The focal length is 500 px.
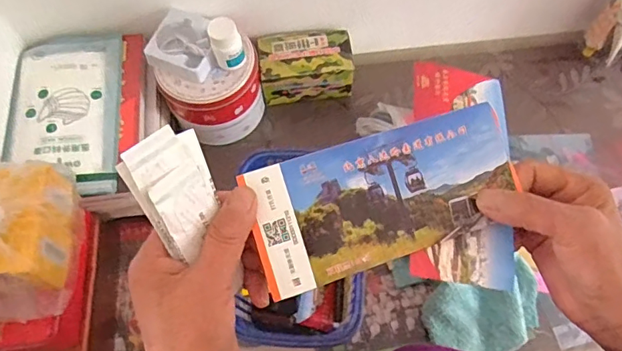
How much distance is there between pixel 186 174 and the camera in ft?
0.887

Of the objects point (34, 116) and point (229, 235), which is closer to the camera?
point (229, 235)

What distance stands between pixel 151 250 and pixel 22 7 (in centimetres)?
58.2

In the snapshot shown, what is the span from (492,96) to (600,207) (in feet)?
0.384

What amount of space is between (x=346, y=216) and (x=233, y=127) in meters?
0.427

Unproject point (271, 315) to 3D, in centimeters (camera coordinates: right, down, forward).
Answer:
(-4.9, 17.5, 61.9)

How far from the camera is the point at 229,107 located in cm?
65.1

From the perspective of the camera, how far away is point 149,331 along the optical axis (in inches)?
10.31

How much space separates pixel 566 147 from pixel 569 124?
39 millimetres

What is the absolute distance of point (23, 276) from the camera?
1.519 feet

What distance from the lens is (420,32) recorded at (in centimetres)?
89.9

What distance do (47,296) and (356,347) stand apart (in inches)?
13.91

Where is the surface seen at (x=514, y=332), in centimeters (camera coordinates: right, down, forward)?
(24.7, 19.0, 60.2)

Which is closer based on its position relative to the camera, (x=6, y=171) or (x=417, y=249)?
(x=417, y=249)

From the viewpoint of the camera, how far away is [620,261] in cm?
29.2

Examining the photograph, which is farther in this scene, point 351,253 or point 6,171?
point 6,171

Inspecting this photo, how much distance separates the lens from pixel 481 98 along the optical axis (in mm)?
377

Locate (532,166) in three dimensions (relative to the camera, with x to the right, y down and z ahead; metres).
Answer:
(0.147, -0.006, 0.328)

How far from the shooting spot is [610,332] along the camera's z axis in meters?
0.306

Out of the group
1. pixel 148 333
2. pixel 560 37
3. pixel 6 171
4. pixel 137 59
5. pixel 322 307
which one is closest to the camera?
pixel 148 333

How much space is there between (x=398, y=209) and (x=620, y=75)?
64.1 centimetres

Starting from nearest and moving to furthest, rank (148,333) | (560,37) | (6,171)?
(148,333) → (6,171) → (560,37)

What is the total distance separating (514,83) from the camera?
76.9 cm
